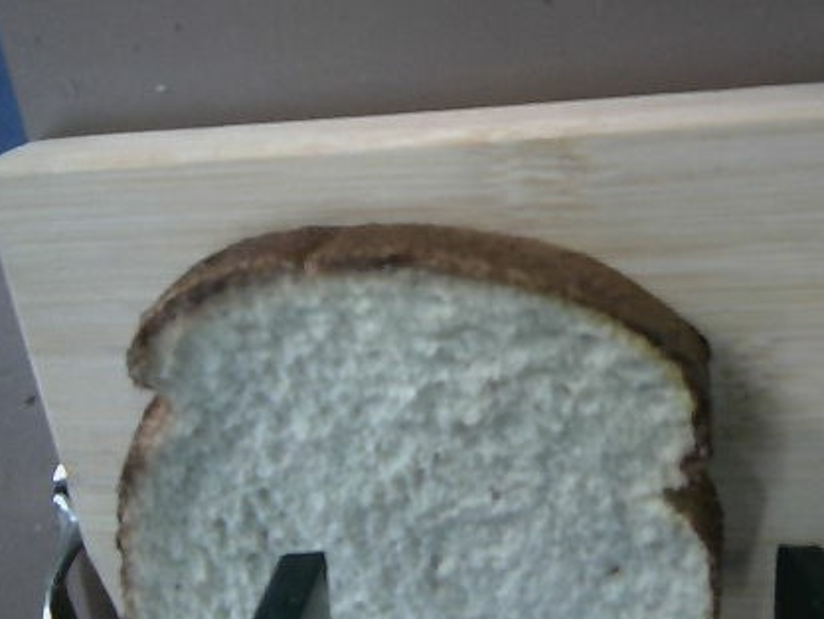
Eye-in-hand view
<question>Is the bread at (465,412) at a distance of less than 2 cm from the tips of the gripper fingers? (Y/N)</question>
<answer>N</answer>
